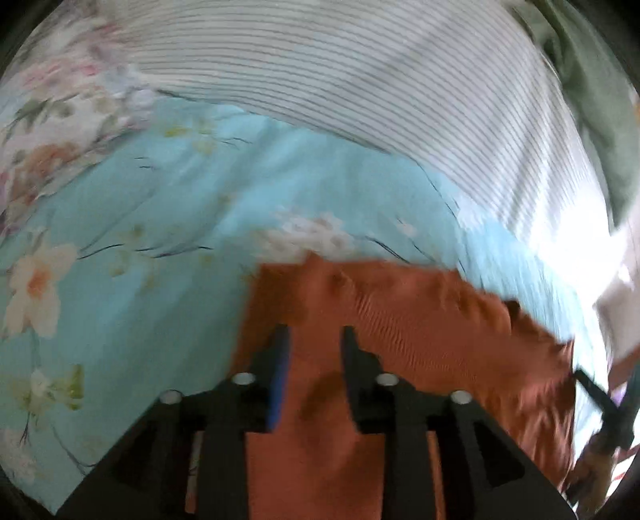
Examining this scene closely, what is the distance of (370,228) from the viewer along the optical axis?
186 millimetres

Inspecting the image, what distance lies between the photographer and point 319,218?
0.175 metres

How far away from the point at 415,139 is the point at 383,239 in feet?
0.560

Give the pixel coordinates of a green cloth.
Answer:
(592,100)

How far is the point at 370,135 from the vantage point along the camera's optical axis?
25.6 centimetres

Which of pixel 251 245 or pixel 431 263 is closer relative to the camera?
pixel 251 245

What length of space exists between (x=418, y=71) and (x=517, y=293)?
0.291 metres

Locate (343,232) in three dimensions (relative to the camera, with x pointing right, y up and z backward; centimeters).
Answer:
(2.0, 2.6, -17.6)

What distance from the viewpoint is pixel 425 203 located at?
0.733 ft

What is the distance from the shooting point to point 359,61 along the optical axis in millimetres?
207

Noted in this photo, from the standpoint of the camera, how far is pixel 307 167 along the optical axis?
0.195 m

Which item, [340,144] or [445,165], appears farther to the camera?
[445,165]

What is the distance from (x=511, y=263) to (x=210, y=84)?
1.421 ft

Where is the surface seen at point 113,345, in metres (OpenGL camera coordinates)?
(-0.107, -0.041, -0.094)

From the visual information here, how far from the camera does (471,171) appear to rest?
26.6cm

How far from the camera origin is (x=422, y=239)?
0.200 metres

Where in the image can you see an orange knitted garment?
[400,328]

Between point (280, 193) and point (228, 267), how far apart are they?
2.77 inches

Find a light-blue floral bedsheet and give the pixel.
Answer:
[140, 240]

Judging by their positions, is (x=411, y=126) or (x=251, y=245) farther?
(x=411, y=126)
